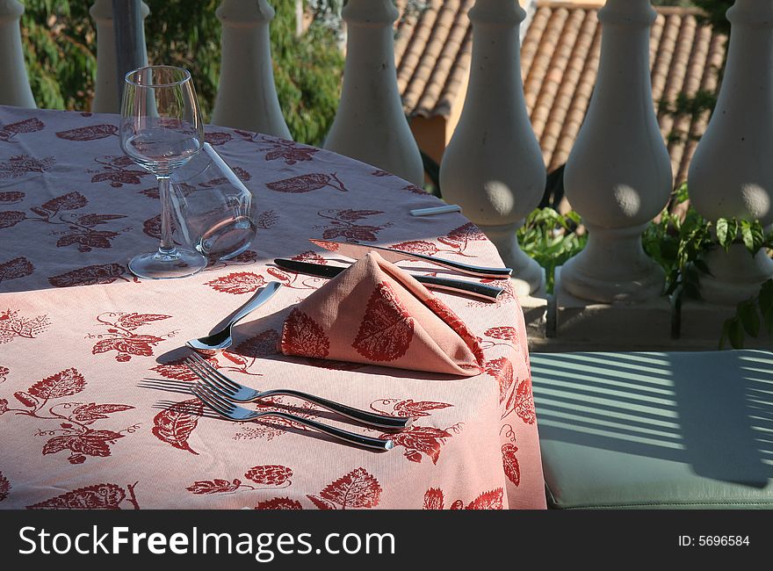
1. Quick one: is the wine glass at column 162, row 153 under 0.2 m wide?
yes
2. Which item takes up more length in the real world, the fork handle at column 344, row 410 or the knife at column 425, row 280?
knife
3. Please give distance of the folded pink napkin at column 381, row 322 from the knife at column 425, row 280. Report lengths in m.
0.14
4. Before I go further, how long is the wine glass at column 162, row 153, in m?
0.20
